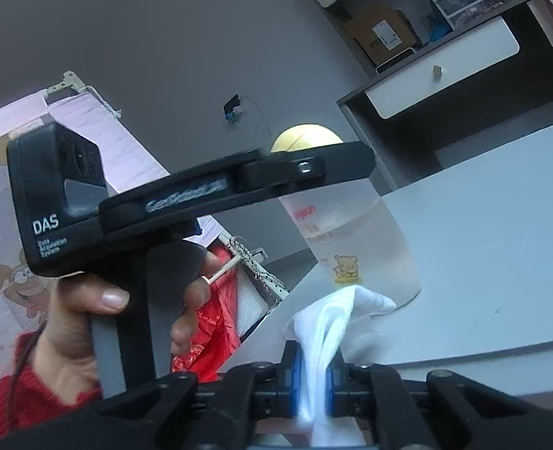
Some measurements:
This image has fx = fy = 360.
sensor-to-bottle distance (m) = 0.22
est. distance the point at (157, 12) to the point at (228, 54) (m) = 0.71
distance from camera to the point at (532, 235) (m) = 0.20
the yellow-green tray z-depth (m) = Not in this picture
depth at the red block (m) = Red block not found
